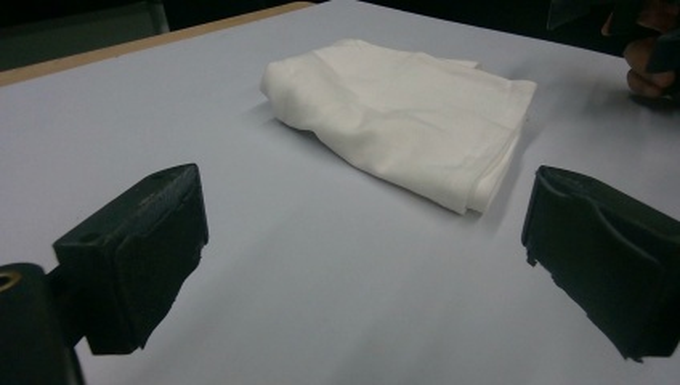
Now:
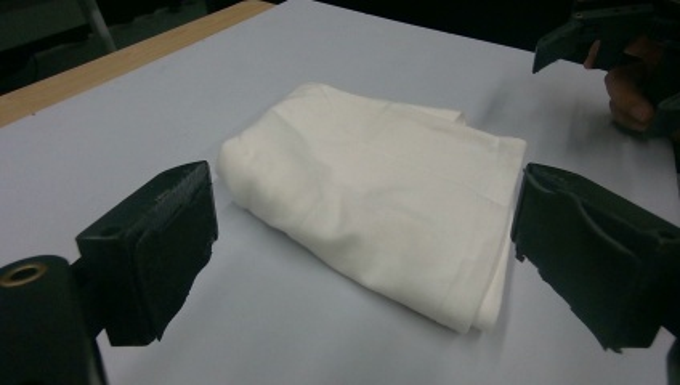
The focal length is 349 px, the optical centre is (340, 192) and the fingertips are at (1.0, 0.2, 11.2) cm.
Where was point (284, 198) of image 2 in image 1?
[315, 101]
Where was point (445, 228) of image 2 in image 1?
[453, 135]
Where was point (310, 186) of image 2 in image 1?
[337, 99]
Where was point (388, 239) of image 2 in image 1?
[402, 139]
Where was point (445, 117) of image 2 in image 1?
[463, 64]
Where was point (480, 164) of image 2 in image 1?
[492, 99]
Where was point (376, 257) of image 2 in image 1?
[389, 151]
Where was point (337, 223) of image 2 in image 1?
[358, 125]
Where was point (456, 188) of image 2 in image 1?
[467, 113]
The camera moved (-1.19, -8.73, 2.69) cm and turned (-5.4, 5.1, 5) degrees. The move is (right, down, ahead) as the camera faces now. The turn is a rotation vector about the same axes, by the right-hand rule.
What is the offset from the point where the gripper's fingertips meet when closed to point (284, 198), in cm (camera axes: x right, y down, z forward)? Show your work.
In image 1: (315, 101)
Lens distortion: small
With the camera's turn undone = (315, 101) rotated by (5.4, -5.1, -5) degrees = (273, 68)
Parallax in y = 68 - 198 = -130 px
Pixels from centre = 68 - 192 = -124 px
Depth = (focal length * move down - pixels from centre * move ahead) / parallax = (349 * (-8.73) - (-124) * 2.69) / (-130) = (-3046.77 - (-333.56)) / (-130) = -2713.21 / (-130) = 20.9 cm
Right of the camera = (x - centre x) * depth / focal length = (284 - 340) * 20.9 / 349 = -3.4 cm
Down from the camera = (y - centre y) * depth / focal length = (198 - 192) * 20.9 / 349 = 0.4 cm
Offset = (right, down, depth) - fingertips = (-3.4, 0.4, 20.9) - (1.0, 0.2, 11.2) = (-4.4, 0.2, 9.7) cm
Would the fingertips close on that exact spot? no
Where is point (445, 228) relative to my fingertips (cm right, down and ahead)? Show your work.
In image 1: (453, 135)
Lens distortion: small
With the camera's turn undone = (453, 135) rotated by (5.4, -5.1, -5) degrees = (415, 94)
Parallax in y = 94 - 228 = -134 px
Pixels from centre = 94 - 192 = -98 px
Depth = (focal length * move down - pixels from centre * move ahead) / parallax = (349 * (-8.73) - (-98) * 2.69) / (-134) = (-3046.77 - (-263.62)) / (-134) = -2783.15 / (-134) = 20.8 cm
Right of the camera = (x - centre x) * depth / focal length = (445 - 340) * 20.8 / 349 = 6.3 cm
Down from the camera = (y - centre y) * depth / focal length = (228 - 192) * 20.8 / 349 = 2.1 cm
Offset = (right, down, depth) - fingertips = (6.3, 2.1, 20.8) - (1.0, 0.2, 11.2) = (5.3, 1.9, 9.6) cm
Would the fingertips close on that exact spot? no
